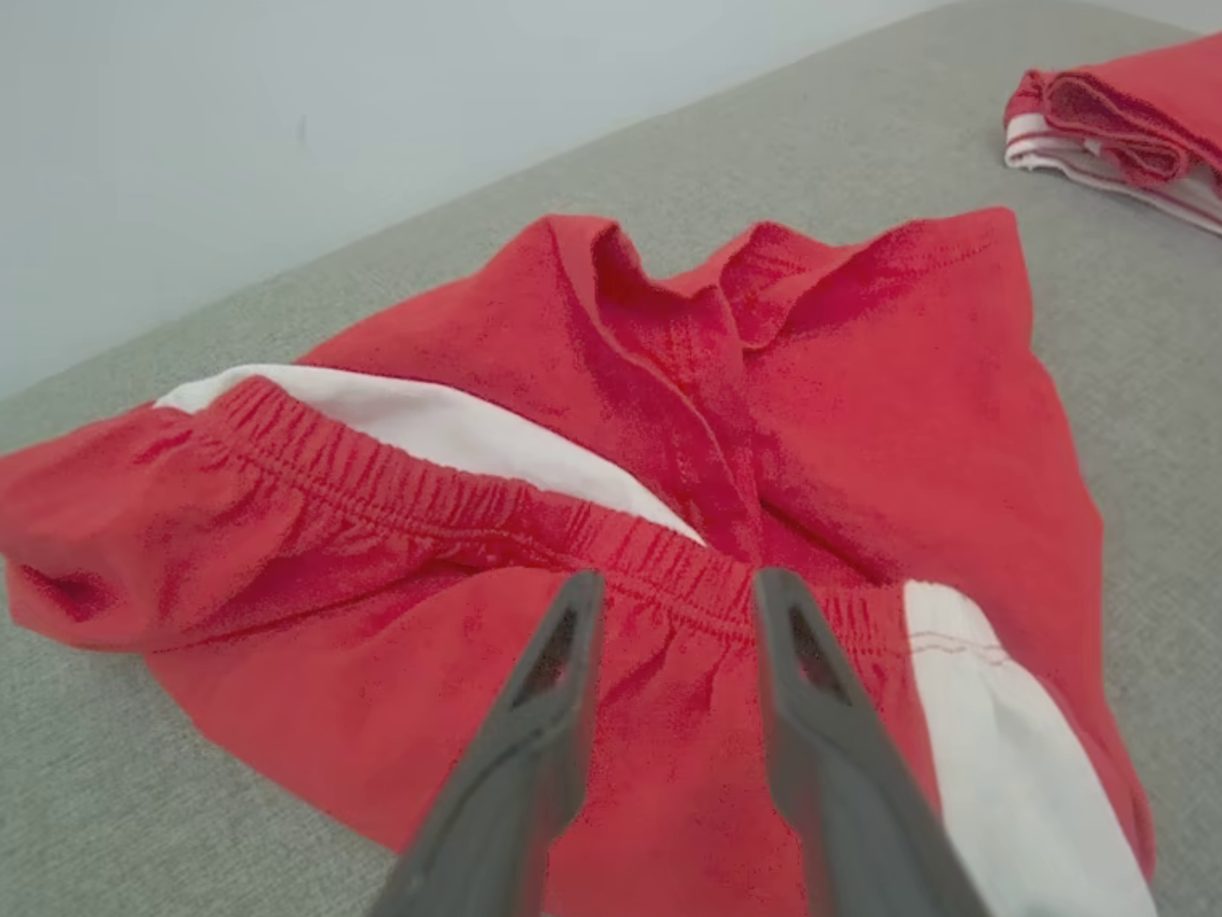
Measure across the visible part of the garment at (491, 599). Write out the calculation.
Physical size ≈ 27.6 cm
Edge pixels: (25, 623), (1099, 568)
Apparent size = sqrt((1099 - 25)^2 + (623 - 568)^2) = 1075 px
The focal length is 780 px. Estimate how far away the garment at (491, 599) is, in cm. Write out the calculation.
Distance from the camera = focal length * physical size / apparent size = 780 * 27.6 / 1075 = 20.0 cm
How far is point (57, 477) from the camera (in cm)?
18.6
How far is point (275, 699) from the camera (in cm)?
19.2
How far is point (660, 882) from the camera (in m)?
0.167
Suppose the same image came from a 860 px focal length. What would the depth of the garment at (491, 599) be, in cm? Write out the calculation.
Distance from the camera = focal length * physical size / apparent size = 860 * 27.6 / 1075 = 22.1 cm
